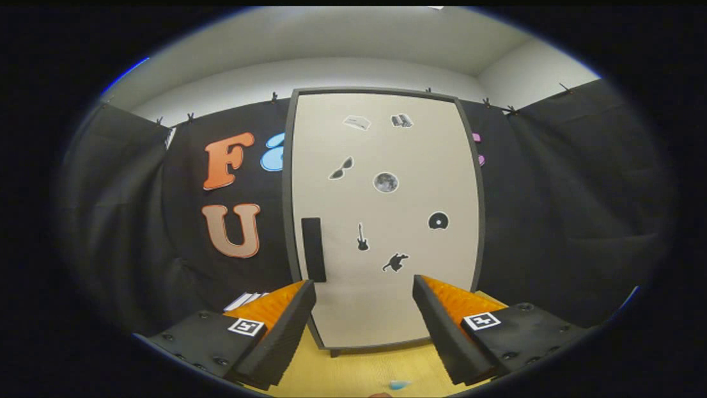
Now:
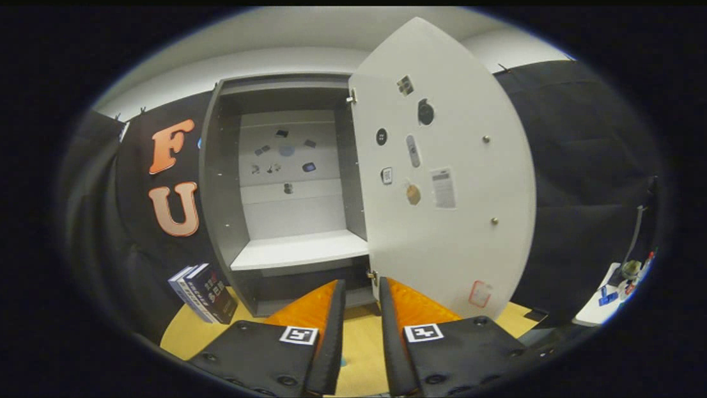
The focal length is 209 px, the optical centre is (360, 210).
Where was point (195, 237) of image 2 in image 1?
[257, 260]
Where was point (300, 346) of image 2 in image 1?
on the gripper
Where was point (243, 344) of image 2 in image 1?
on the gripper
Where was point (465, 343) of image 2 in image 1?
on the gripper
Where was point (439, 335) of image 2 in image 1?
on the gripper
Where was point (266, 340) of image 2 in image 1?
on the gripper
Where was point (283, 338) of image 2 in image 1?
on the gripper
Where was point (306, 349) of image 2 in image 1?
on the gripper
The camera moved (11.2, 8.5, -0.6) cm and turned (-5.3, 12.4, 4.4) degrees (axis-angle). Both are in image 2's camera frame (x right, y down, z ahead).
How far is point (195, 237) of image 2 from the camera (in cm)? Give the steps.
Same point in image 1: (257, 260)
Lens distortion: too large to triangulate
Depth by eye ≈ 70.4 cm
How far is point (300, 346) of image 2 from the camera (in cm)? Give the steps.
Same point in image 1: it moves with the camera, so can't triangulate
Depth by eye ≈ 6.3 cm
